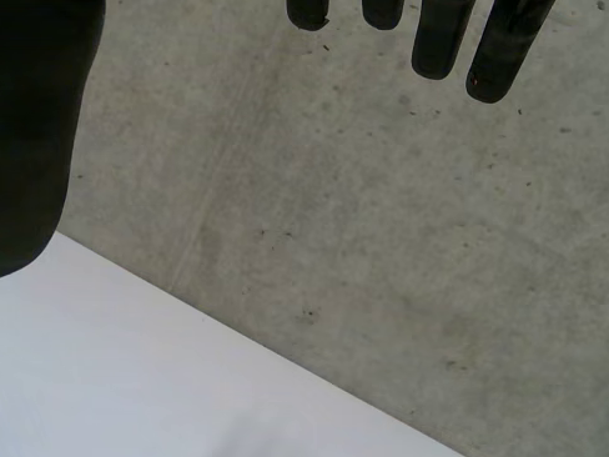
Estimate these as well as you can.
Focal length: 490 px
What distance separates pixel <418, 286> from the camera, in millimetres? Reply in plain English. From the viewpoint of this photo, pixel <418, 286> is 678 mm away.
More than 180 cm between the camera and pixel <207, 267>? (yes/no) no
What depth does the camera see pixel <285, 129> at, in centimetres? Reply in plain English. The depth of pixel <285, 129> is 68.6 cm.
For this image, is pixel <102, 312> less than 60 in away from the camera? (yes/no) yes
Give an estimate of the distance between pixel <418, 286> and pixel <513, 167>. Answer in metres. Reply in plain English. The real-world distance between pixel <418, 286> and pixel <513, 167> is approximately 0.197 m.
